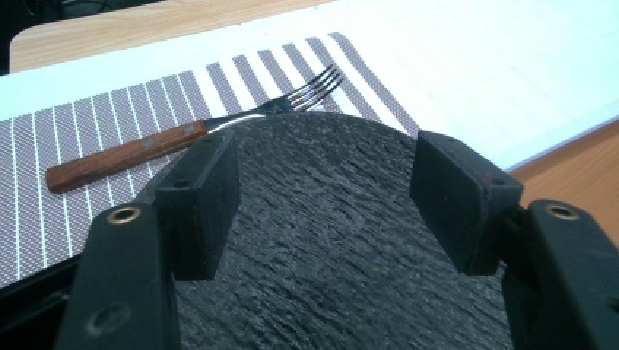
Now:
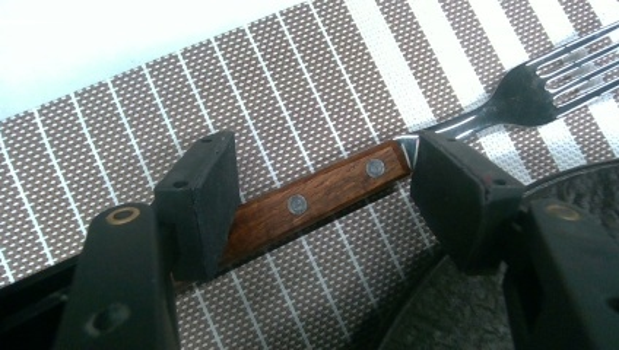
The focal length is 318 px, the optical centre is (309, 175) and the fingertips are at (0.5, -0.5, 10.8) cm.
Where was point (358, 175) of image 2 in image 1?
[179, 131]
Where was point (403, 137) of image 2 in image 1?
[209, 119]
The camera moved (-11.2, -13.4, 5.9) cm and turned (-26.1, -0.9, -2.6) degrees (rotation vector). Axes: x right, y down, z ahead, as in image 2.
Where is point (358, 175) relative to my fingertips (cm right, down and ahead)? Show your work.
Match in image 1: (179, 131)
Lens distortion: small
Corrected for the turn = (179, 131) rotated by (26.1, 0.9, 2.6) degrees = (166, -46)
Shift in y = -46 - 175 = -221 px
Pixels from centre = -46 - 175 = -221 px
Depth = (focal length * move down - pixels from centre * move ahead) / shift = (318 * (-13.4) - (-221) * 5.9) / (-221) = (-4261.2 - (-1303.9)) / (-221) = -2957.3 / (-221) = 13.4 cm
Right of the camera = (x - centre x) * depth / focal length = (358 - 309) * 13.4 / 318 = 2.1 cm
Down from the camera = (y - centre y) * depth / focal length = (175 - 175) * 13.4 / 318 = 0.0 cm
From the fingertips = (right, down, depth) - fingertips = (2.1, 0.0, 13.4) - (0.5, -0.5, 10.8) = (1.6, 0.5, 2.6) cm
Would the fingertips close on that exact spot? no
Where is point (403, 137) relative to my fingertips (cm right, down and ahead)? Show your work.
Match in image 1: (209, 119)
Lens distortion: small
Corrected for the turn = (209, 119) rotated by (26.1, 0.9, 2.6) degrees = (200, -62)
Shift in x = 200 - 403 = -203 px
Pixels from centre = 200 - 309 = -109 px
Depth = (focal length * move right - pixels from centre * move ahead) / shift = (318 * (-11.2) - (-109) * 5.9) / (-203) = (-3561.6 - (-643.1)) / (-203) = -2918.5 / (-203) = 14.4 cm
Right of the camera = (x - centre x) * depth / focal length = (403 - 309) * 14.4 / 318 = 4.3 cm
Down from the camera = (y - centre y) * depth / focal length = (137 - 175) * 14.4 / 318 = -1.7 cm
From the fingertips = (right, down, depth) - fingertips = (4.3, -1.7, 14.4) - (0.5, -0.5, 10.8) = (3.8, -1.2, 3.6) cm
Would the fingertips close on that exact spot? no
